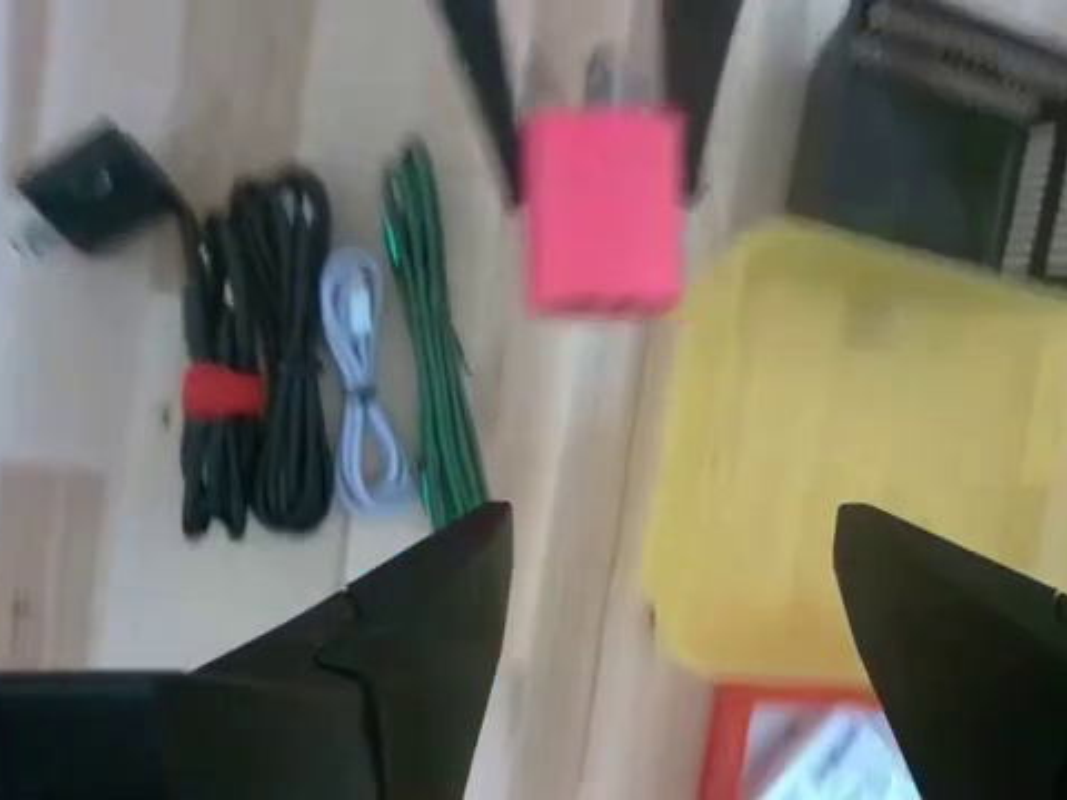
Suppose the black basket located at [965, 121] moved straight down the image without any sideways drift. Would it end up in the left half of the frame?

No

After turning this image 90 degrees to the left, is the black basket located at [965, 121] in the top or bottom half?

Top

